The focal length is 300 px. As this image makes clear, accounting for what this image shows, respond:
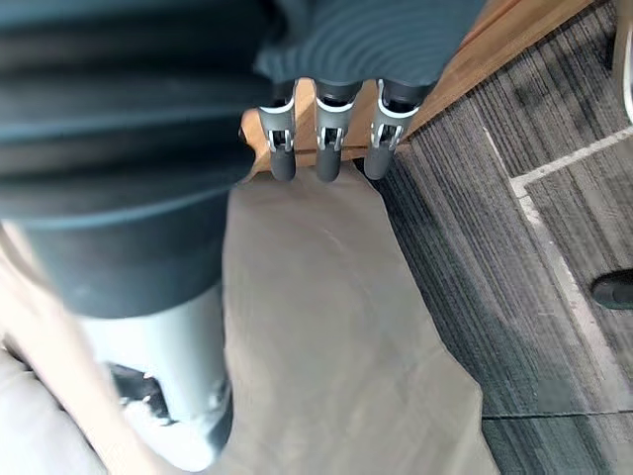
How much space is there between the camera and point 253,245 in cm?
33.0

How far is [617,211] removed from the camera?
452 millimetres

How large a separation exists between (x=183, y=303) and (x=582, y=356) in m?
0.71

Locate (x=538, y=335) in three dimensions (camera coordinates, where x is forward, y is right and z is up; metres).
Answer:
(0.555, 0.431, -0.164)

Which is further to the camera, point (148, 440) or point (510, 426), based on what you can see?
point (510, 426)

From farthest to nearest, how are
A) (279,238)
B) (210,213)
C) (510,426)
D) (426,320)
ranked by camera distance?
(510,426), (426,320), (279,238), (210,213)

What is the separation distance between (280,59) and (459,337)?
27.63 inches

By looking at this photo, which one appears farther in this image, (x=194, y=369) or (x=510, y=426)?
(x=510, y=426)

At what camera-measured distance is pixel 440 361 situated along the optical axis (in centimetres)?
44.5

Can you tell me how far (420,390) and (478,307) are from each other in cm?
28.7

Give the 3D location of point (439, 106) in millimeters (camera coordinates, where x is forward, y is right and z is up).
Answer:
(473, 208, 226)

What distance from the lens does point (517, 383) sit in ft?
1.96

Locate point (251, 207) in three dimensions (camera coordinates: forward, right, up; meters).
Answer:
(0.350, -0.067, 0.049)

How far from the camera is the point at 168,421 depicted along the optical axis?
0.257ft

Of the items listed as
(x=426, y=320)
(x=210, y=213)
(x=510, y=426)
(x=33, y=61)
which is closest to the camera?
(x=33, y=61)

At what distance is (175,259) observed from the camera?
6.0cm

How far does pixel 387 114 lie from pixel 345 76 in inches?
2.17

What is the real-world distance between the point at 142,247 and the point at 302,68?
0.165 feet

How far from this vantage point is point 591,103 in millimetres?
439

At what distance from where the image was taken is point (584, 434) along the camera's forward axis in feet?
1.81

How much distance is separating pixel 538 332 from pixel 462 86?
0.46m

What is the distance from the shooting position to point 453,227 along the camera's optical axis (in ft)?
1.95

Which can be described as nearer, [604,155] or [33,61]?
[33,61]
